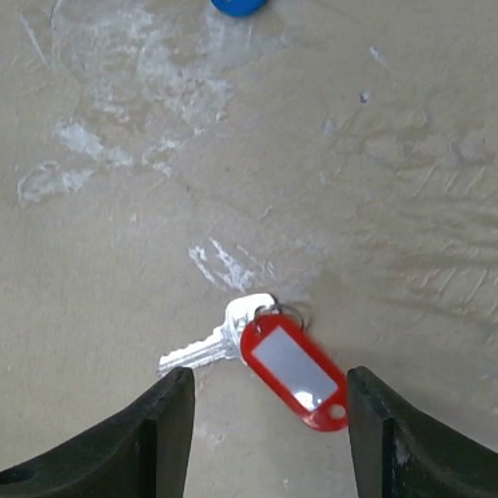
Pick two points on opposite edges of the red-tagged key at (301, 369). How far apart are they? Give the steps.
Actual size ≈ 2.2 cm
Edges: (277, 393), (322, 351)
Size in pixels = √((322 − 277)² + (393 − 351)²) = 62 px
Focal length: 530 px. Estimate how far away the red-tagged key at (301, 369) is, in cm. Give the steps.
Distance from the camera = focal length × actual size / size in pixels = 530 × 2.2 / 62 = 18.8 cm
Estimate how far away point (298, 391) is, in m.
0.182
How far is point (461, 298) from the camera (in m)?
0.168
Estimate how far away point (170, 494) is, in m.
0.114
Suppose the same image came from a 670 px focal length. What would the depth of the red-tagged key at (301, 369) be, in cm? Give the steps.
Distance from the camera = focal length × actual size / size in pixels = 670 × 2.2 / 62 = 23.8 cm
